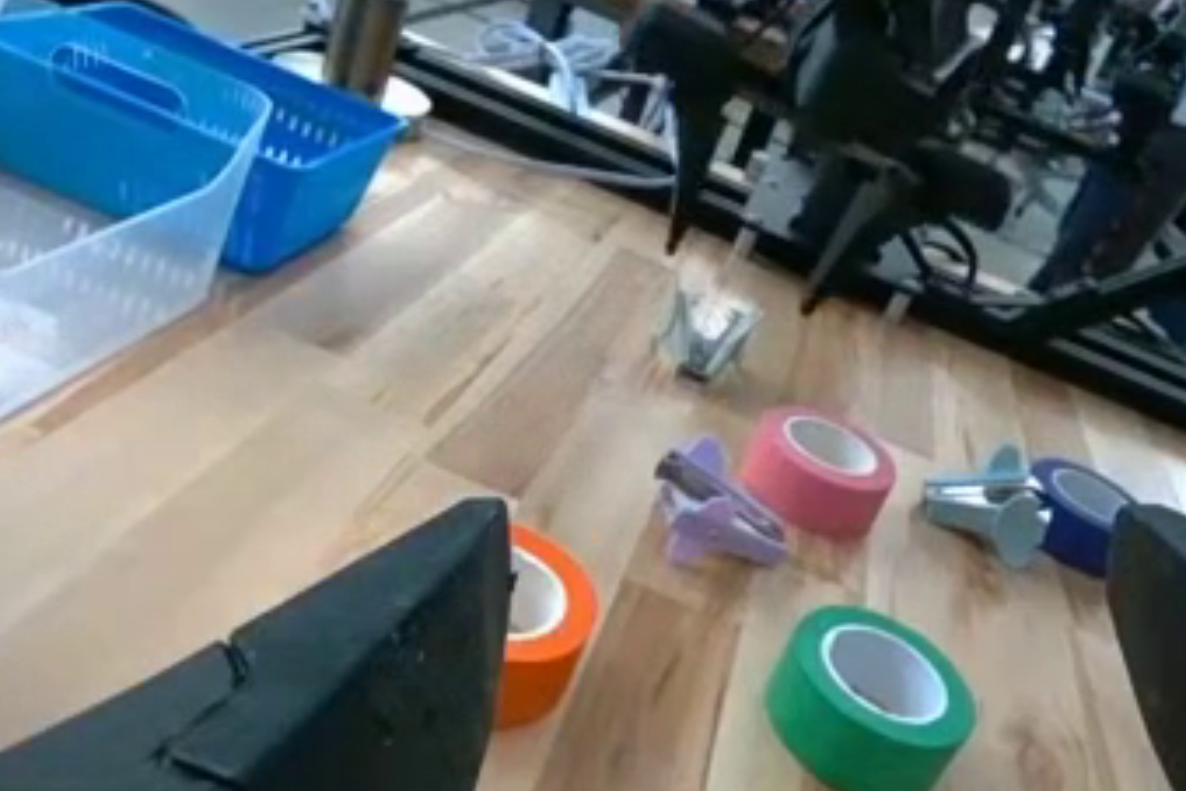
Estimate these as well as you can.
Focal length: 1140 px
Would the green tape roll be narrow enough for fingers opened to 8 cm? Format: JSON
=> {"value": true}
Which lateral direction should the green tape roll be displaced in so that it is horizontally centred in the frame, the camera remaining stationary? Format: JSON
=> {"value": "left"}
